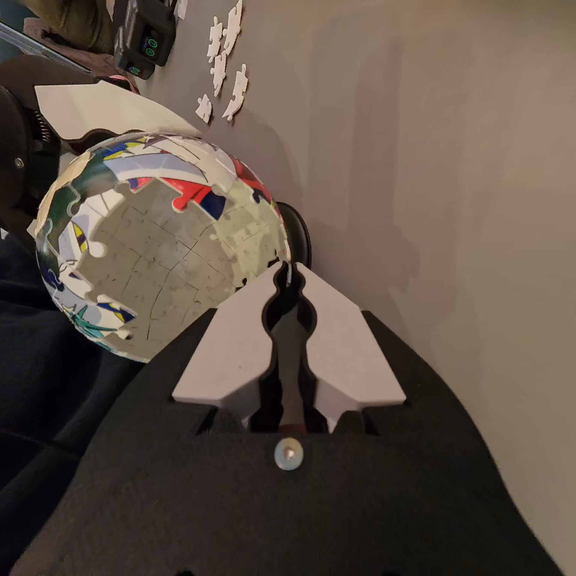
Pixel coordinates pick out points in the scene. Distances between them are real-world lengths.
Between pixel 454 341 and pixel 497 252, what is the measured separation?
1.55 inches

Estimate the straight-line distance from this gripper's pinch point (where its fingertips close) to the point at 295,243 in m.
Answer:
0.02

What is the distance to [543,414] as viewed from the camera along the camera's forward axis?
85mm

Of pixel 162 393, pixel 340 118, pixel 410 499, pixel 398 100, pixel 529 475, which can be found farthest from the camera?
pixel 340 118

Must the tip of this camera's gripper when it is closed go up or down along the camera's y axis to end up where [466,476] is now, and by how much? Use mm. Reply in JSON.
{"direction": "down", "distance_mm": 54}

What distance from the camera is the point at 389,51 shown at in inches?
4.86

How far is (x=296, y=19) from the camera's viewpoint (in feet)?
0.57

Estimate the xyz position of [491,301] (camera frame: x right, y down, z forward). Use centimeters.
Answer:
(8.0, 0.5, 9.5)

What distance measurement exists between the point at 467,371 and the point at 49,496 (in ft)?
0.98

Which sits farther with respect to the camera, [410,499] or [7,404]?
[7,404]

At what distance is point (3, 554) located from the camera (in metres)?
0.15

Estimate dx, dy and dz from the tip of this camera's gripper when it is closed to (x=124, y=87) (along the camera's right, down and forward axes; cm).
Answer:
(-11.0, -11.9, 0.9)

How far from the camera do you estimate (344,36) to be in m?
0.14

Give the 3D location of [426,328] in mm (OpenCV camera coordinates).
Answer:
(65, 19, 112)

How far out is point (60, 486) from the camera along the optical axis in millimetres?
194

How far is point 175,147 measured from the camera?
0.10m

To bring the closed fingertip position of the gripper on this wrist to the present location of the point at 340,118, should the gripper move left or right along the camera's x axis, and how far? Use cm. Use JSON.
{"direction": "right", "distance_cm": 3.1}

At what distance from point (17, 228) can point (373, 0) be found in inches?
10.42

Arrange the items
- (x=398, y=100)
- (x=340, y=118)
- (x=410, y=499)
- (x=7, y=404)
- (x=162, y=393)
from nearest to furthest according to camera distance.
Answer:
(x=410, y=499), (x=162, y=393), (x=398, y=100), (x=340, y=118), (x=7, y=404)

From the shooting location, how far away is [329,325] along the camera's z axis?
0.289 ft

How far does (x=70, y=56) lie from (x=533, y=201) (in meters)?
1.90

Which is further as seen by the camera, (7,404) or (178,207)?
(7,404)

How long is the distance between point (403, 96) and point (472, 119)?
37 mm

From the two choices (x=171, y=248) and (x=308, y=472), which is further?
(x=171, y=248)

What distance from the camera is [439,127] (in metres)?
0.11

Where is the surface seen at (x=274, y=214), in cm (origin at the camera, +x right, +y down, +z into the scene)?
(-0.7, -3.8, 12.4)

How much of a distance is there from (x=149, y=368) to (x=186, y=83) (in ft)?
1.36
